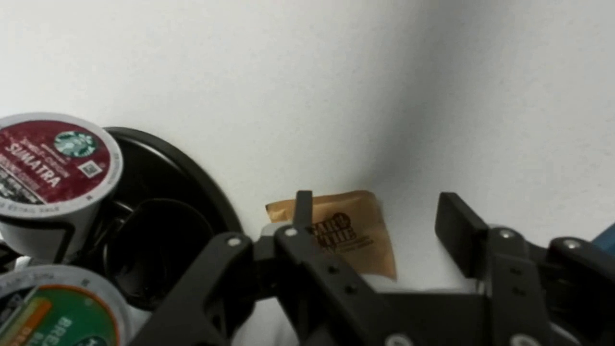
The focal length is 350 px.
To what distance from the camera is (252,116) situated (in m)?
0.18

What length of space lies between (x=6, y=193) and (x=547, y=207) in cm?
21.0

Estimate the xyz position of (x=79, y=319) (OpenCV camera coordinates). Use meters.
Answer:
(-0.072, 0.045, 0.110)

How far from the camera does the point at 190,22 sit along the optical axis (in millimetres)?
178

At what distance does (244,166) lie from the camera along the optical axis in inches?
7.69

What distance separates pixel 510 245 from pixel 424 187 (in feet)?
0.19

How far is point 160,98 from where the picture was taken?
19.8cm

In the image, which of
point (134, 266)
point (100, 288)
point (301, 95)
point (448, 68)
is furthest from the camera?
point (134, 266)

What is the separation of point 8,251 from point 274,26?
16.9 centimetres

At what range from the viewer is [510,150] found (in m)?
0.15

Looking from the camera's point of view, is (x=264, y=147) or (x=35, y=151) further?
(x=264, y=147)

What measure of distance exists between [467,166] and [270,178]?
0.10 metres

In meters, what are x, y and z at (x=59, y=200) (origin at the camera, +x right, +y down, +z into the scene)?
(-0.088, 0.009, 0.125)

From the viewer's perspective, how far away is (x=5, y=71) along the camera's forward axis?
226 mm

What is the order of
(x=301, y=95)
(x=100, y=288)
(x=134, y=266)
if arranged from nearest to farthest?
(x=100, y=288) < (x=301, y=95) < (x=134, y=266)

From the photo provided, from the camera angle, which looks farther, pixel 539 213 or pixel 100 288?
pixel 539 213

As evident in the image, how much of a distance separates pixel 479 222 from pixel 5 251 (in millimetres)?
217

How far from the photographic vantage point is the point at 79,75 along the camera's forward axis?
20.9 cm

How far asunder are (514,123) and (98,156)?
17.1 centimetres

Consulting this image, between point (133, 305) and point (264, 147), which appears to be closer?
point (133, 305)

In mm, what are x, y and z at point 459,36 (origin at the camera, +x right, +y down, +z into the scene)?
(61, -56, 144)

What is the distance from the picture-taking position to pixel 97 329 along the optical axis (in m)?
0.11

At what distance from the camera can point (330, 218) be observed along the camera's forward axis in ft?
0.61
